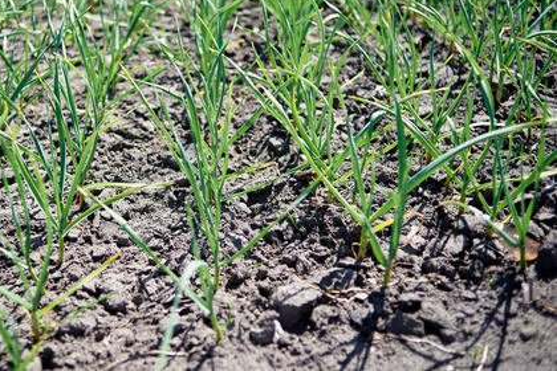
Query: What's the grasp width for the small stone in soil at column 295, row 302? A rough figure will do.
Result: 4 cm
